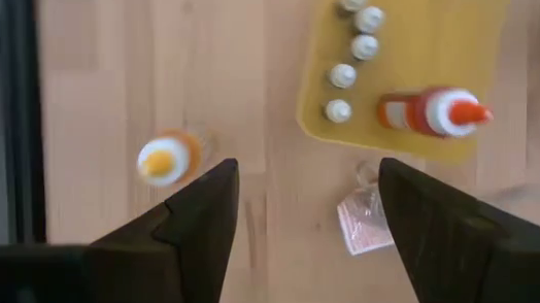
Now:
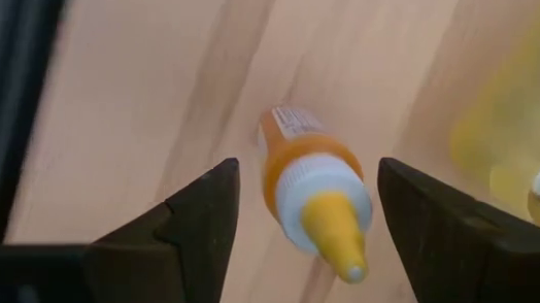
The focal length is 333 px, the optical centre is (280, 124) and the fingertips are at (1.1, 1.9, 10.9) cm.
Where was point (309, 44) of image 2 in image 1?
[184, 85]
